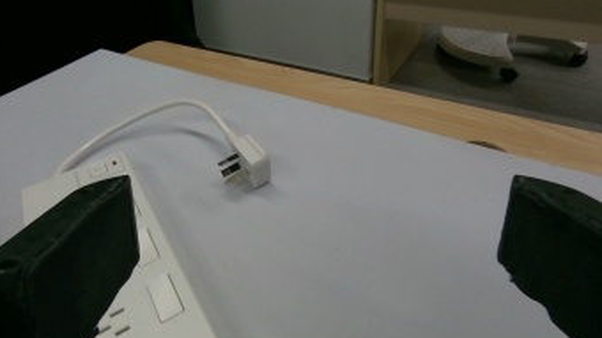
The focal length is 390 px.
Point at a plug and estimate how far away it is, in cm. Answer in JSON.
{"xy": [245, 165], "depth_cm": 30.6}
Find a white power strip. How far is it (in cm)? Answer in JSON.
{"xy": [156, 337], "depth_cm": 20.1}
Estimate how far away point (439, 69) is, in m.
1.700
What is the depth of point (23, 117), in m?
0.450
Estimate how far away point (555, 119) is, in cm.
135.8
